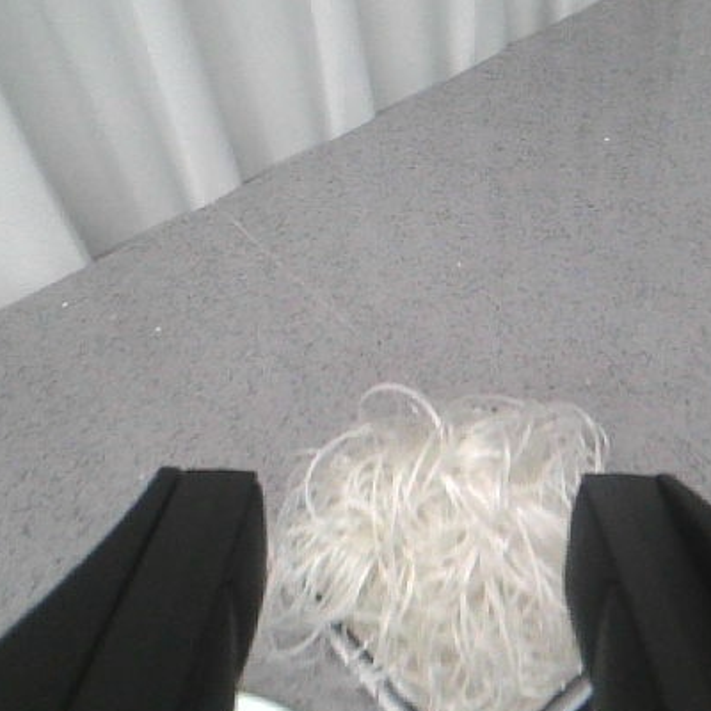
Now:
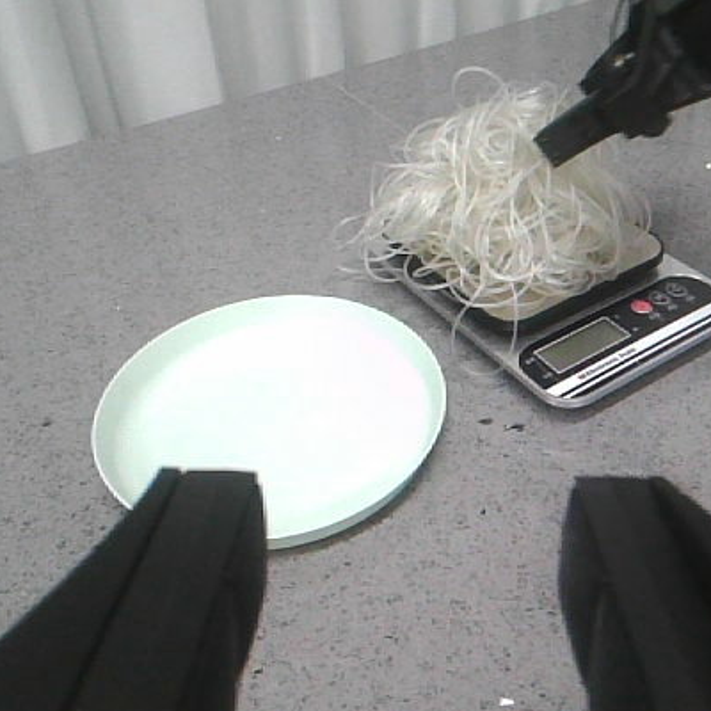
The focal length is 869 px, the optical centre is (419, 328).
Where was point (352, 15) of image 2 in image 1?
[243, 118]
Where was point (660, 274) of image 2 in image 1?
hidden
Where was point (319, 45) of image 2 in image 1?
[204, 167]
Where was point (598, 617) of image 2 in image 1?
on the gripper
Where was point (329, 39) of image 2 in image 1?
[217, 158]
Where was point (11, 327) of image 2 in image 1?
out of view
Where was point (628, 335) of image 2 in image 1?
out of view
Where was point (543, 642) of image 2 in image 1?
out of view
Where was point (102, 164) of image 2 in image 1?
out of view
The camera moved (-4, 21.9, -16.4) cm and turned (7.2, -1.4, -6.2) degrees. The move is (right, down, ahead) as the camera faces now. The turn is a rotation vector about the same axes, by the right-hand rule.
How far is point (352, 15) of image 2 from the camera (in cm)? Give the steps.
Match in image 1: (243, 118)
Lens distortion: small
Without the rotation = (243, 118) rotated by (-7.2, 1.4, 6.2) degrees = (286, 215)
Shift in y = 215 - 15 = 200 px
Pixels from centre = 215 - 328 = -113 px
Depth = (focal length * move down - pixels from centre * move ahead) / shift = (869 * 21.9 - (-113) * (-16.4)) / 200 = (19031.1 - 1853.2) / 200 = 17177.9 / 200 = 85.9 cm
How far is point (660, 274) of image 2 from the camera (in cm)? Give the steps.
Match in image 1: hidden, so can't triangulate
Depth: about 53.6 cm
